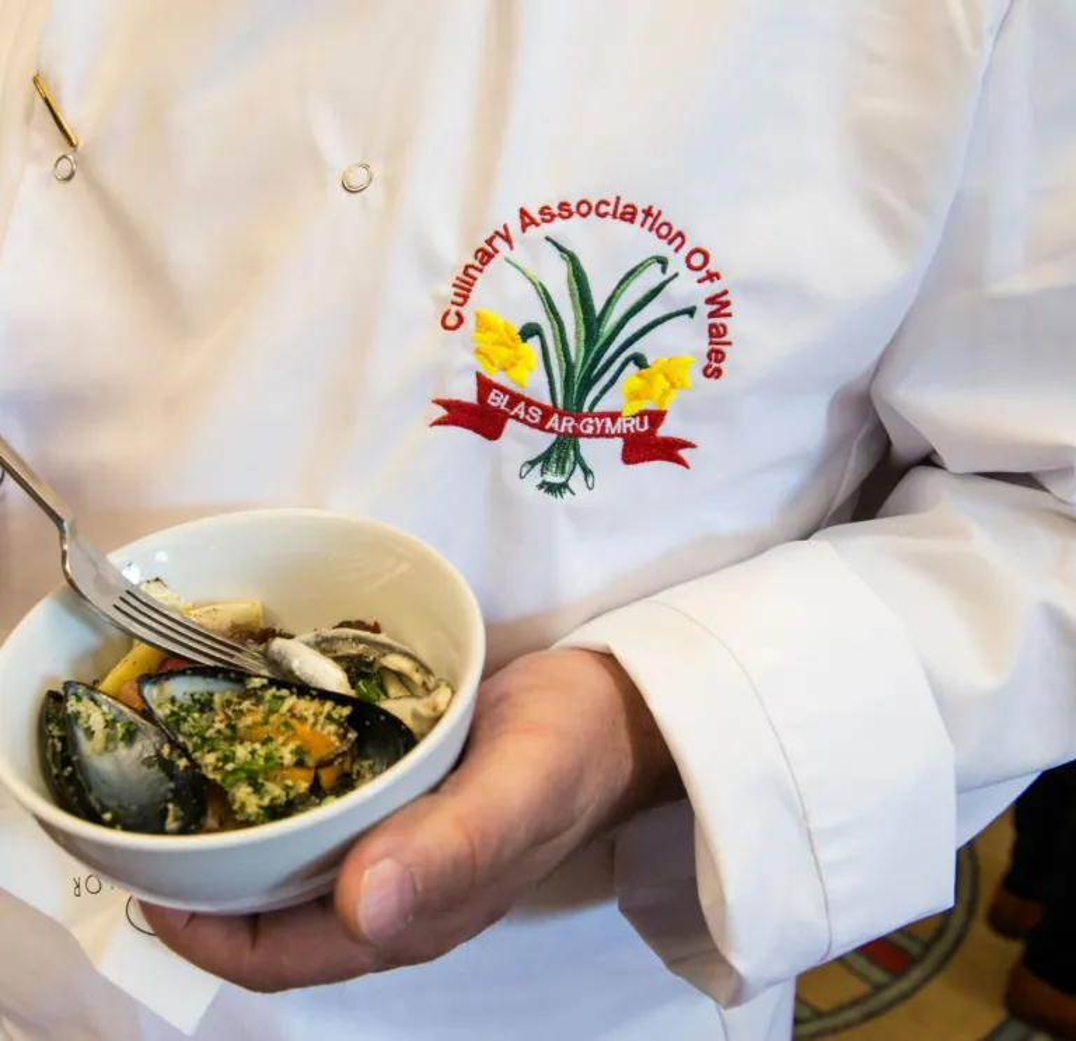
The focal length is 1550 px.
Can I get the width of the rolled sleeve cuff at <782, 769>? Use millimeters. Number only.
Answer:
125
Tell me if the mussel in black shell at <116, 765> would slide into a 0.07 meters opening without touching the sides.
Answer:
Yes
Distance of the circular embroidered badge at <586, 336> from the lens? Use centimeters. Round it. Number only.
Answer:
45
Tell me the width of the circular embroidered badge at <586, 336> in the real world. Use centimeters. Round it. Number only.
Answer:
9
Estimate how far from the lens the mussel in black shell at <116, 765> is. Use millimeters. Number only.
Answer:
404
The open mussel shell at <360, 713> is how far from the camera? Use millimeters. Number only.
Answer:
413
